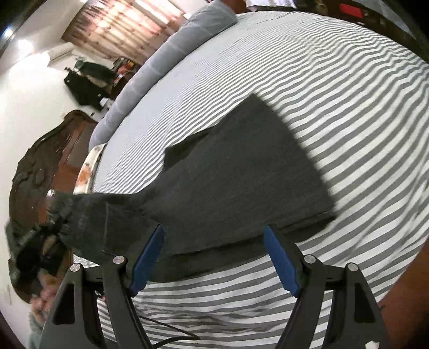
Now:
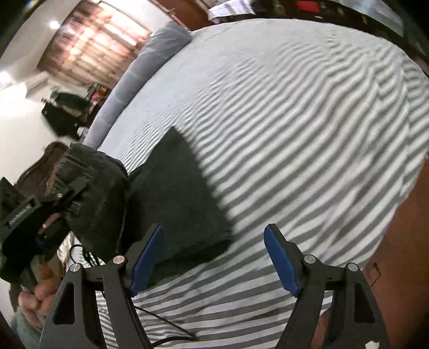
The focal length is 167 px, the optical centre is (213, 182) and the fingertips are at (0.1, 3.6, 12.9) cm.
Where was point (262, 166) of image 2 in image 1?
[359, 149]
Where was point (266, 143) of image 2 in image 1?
[360, 129]
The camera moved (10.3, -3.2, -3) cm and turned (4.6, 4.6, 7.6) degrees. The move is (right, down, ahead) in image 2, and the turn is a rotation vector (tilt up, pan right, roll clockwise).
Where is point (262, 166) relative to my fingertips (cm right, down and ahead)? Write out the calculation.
Match in image 1: (359, 149)
Lens distortion: too large to triangulate
Depth by eye ≈ 18.5 cm
Right of the camera ≈ 5.6 cm
Down from the camera ≈ -1.8 cm
From the fingertips = (right, down, depth) − fingertips = (5.6, -1.8, 18.5) − (0.1, 3.6, 12.9) = (5.5, -5.4, 5.6) cm
Between the fingers? no
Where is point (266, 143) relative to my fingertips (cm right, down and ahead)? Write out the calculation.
Match in image 1: (360, 129)
Lens distortion: too large to triangulate
Depth by eye ≈ 19.1 cm
Right of the camera ≈ 6.5 cm
Down from the camera ≈ -4.7 cm
From the fingertips = (right, down, depth) − fingertips = (6.5, -4.7, 19.1) − (0.1, 3.6, 12.9) = (6.4, -8.3, 6.2) cm
Between the fingers? no
